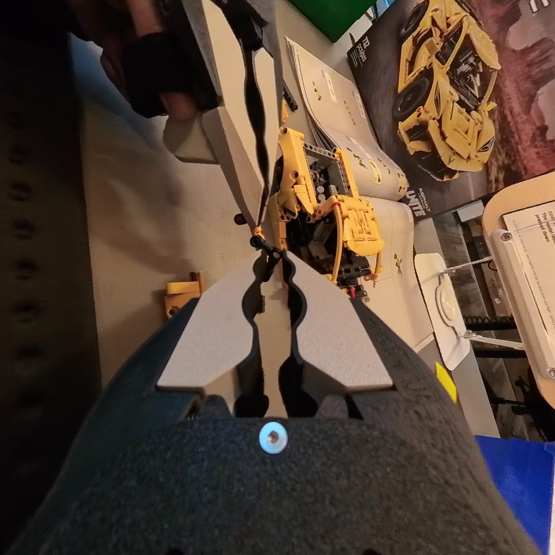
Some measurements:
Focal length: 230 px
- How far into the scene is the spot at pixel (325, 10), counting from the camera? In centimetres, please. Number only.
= 41.1
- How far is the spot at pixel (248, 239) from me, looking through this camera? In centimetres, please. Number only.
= 23.0
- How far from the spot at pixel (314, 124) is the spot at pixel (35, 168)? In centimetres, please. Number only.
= 32.7
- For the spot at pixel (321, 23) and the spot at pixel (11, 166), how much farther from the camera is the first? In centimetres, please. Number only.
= 30.7
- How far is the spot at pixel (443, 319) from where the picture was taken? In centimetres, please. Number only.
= 45.8
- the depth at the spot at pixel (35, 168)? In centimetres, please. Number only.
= 13.0
